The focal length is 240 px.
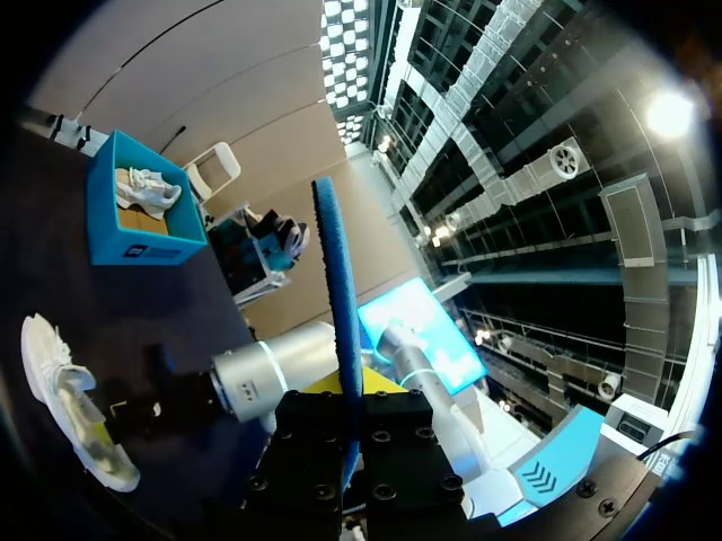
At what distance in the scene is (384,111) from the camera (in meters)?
4.651

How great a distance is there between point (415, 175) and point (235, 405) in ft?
18.684

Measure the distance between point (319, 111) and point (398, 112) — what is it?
11.467 ft

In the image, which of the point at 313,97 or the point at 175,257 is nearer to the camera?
the point at 175,257

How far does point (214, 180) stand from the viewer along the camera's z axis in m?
2.030

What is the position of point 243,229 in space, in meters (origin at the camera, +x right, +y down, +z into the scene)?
(-1.075, -0.435, 2.009)

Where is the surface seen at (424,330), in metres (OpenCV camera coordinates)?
(0.504, 0.419, 1.750)

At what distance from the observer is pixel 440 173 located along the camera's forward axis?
4.802 m

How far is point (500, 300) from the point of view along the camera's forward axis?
5.215m

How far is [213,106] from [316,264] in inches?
72.57

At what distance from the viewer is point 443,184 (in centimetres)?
493.8

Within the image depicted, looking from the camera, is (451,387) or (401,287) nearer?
(451,387)

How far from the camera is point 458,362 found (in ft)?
5.035

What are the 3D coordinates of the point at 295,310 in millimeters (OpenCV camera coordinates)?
(-640, 345, 2322)

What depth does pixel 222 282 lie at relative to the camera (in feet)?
2.956

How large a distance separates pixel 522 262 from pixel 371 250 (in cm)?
360.5

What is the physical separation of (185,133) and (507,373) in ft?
27.152

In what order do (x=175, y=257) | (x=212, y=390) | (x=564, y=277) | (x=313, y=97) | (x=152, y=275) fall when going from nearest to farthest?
(x=212, y=390) < (x=152, y=275) < (x=175, y=257) < (x=313, y=97) < (x=564, y=277)

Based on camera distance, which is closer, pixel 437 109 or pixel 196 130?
pixel 196 130

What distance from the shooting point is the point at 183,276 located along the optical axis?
2.064 ft

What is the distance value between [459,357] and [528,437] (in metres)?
2.084

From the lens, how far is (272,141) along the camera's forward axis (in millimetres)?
2069

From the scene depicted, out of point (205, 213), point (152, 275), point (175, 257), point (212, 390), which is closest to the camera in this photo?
point (212, 390)
